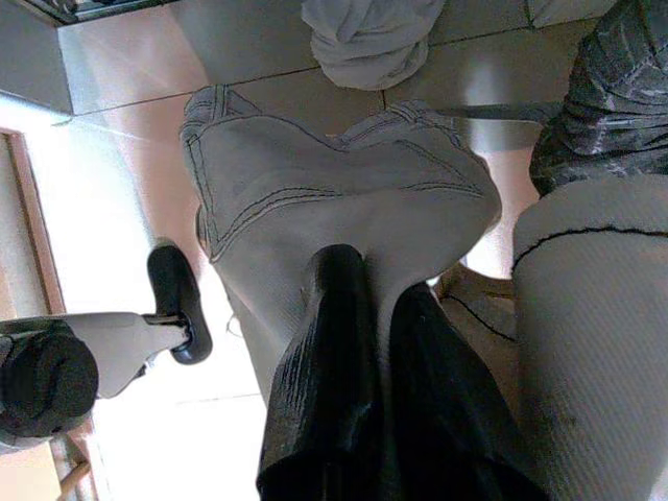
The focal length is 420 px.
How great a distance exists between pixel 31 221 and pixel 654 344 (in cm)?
81.5

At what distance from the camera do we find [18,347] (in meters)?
0.322

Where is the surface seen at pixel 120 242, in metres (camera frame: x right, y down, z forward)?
(-0.337, -0.005, 0.668)

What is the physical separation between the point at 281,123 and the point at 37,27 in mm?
626

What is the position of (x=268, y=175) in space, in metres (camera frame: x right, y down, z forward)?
(-0.023, -0.025, 0.153)

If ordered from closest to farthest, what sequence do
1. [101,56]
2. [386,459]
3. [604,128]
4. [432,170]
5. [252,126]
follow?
[386,459]
[432,170]
[252,126]
[604,128]
[101,56]

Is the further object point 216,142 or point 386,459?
point 216,142

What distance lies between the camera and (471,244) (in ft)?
0.381

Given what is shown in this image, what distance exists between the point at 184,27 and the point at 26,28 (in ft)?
0.675

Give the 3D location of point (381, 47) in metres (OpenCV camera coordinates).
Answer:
(0.066, -0.270, 0.575)

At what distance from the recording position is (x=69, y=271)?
0.686 metres

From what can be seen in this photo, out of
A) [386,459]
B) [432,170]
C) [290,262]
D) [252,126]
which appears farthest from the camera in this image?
[252,126]

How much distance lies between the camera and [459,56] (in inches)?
24.08

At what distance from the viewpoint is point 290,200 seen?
0.452 feet

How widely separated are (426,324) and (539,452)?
0.094 ft

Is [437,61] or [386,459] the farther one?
[437,61]

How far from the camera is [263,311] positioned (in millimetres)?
121

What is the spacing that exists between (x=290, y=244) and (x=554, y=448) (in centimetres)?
8.3

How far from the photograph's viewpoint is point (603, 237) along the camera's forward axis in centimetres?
8.5

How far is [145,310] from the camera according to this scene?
2.210 feet

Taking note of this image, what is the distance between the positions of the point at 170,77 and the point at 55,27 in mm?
189

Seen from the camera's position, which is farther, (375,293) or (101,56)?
(101,56)

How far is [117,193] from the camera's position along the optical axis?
660 mm
